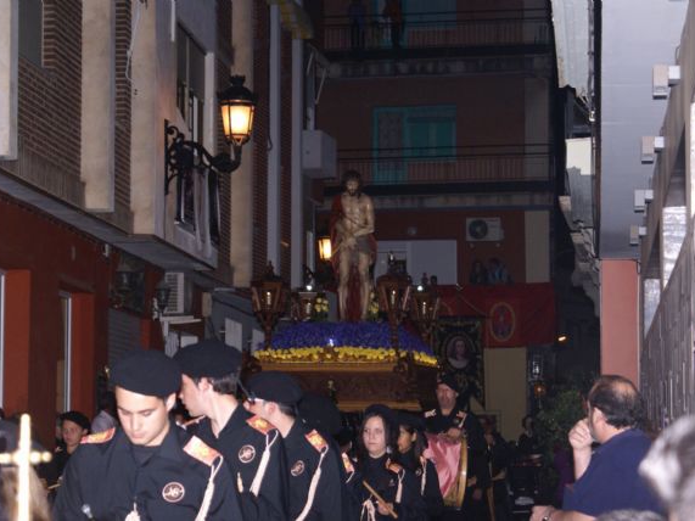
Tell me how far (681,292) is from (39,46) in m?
9.18

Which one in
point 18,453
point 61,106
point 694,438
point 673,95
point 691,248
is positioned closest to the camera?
point 694,438

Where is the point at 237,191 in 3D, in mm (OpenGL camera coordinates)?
(-1899, 1192, -30304)

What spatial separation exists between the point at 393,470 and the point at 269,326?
415 inches

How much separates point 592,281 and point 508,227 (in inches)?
435

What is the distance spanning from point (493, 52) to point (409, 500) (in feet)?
113

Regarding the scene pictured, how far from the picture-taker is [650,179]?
18859 millimetres

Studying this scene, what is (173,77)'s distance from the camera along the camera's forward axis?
77.5 feet

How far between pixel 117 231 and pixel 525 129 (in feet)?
92.1

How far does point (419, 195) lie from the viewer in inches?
1868

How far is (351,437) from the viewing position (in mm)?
17688

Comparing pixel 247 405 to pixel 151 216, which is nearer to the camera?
pixel 247 405

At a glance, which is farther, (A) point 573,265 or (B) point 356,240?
(A) point 573,265

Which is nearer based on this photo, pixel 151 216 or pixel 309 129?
pixel 151 216

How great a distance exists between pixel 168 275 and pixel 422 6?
81.1 ft

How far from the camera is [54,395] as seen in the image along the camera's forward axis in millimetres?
20329

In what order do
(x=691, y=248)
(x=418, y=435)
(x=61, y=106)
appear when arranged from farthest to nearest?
1. (x=61, y=106)
2. (x=418, y=435)
3. (x=691, y=248)

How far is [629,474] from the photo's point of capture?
815cm

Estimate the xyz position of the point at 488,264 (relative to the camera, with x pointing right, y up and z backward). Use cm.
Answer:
(379, -11, -4696)

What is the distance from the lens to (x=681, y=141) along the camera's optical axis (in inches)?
510

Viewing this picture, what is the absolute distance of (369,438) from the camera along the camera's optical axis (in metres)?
13.5

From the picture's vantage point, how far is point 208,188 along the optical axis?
2599cm

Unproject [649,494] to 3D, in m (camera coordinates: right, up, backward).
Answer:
(1.38, -1.07, -8.01)
